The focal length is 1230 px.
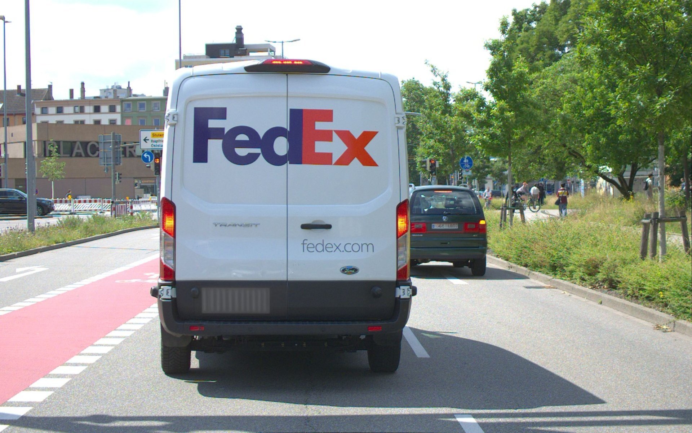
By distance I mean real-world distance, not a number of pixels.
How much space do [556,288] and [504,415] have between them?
39.9 ft

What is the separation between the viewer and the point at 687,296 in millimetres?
14401

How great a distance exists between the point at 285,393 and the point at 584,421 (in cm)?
237

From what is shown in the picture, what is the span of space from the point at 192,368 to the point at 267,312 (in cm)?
112

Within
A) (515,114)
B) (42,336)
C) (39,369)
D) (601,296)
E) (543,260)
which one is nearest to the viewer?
(39,369)

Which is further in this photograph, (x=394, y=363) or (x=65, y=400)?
(x=394, y=363)

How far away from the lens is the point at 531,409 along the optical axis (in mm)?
8932

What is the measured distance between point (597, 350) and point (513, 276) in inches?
435

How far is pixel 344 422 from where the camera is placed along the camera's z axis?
8.46 metres

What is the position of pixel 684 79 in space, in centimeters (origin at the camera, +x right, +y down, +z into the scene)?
(475, -184, 1724)

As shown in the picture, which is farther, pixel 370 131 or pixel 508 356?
pixel 508 356

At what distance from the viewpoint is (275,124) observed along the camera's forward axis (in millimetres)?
9224

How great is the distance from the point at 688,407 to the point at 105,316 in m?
8.28

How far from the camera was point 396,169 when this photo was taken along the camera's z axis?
935cm

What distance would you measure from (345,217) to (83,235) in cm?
2880

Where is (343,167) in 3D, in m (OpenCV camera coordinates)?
(0.00, -0.33, 9.29)

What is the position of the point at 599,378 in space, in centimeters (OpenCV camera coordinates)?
(214, 138, 1032)

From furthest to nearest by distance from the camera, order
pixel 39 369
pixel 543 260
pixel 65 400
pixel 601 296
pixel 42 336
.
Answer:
pixel 543 260, pixel 601 296, pixel 42 336, pixel 39 369, pixel 65 400

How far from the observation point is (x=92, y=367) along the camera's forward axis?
10.8 metres

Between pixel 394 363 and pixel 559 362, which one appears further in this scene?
pixel 559 362

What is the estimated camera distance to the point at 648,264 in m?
16.9

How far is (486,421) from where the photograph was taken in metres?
8.40

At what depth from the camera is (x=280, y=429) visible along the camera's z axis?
26.3 ft
